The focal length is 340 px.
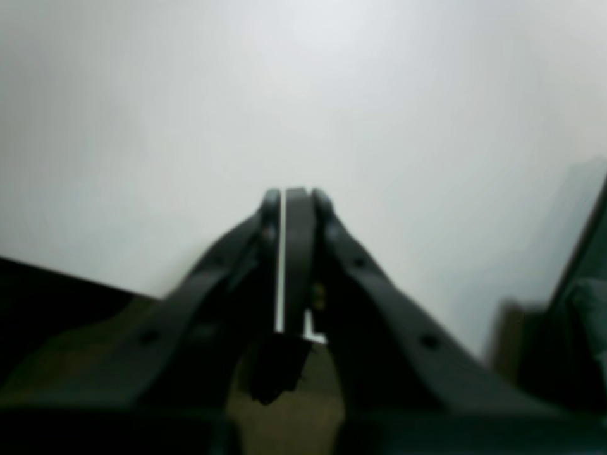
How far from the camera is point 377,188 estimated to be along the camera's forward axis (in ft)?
0.547

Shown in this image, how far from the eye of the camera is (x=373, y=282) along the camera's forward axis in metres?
0.080

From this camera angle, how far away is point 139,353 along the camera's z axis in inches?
2.35

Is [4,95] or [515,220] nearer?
[4,95]

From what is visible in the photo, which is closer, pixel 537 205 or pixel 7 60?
pixel 7 60

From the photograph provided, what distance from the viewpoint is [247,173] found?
0.152 meters

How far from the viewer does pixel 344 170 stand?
162 mm

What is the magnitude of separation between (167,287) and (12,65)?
105mm

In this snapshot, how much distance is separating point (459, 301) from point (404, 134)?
0.306 ft

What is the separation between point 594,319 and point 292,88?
0.618ft

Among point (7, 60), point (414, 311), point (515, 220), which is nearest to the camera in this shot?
point (414, 311)

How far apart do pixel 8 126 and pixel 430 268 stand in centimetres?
19.7

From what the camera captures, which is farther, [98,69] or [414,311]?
[98,69]

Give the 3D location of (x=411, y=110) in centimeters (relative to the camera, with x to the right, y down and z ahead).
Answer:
(5.1, -5.5, 16.5)

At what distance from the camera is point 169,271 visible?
0.150 meters

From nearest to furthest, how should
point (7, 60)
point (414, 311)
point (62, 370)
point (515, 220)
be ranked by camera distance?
1. point (414, 311)
2. point (7, 60)
3. point (515, 220)
4. point (62, 370)

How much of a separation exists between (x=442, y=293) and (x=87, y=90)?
190mm

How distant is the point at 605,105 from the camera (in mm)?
190

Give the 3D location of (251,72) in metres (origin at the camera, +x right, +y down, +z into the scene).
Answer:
(-0.022, -0.066, 0.146)

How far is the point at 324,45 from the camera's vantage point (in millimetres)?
152

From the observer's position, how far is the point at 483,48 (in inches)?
6.65

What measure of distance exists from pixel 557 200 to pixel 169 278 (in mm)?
205

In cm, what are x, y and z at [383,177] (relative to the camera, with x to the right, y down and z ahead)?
(3.8, -2.4, 16.7)
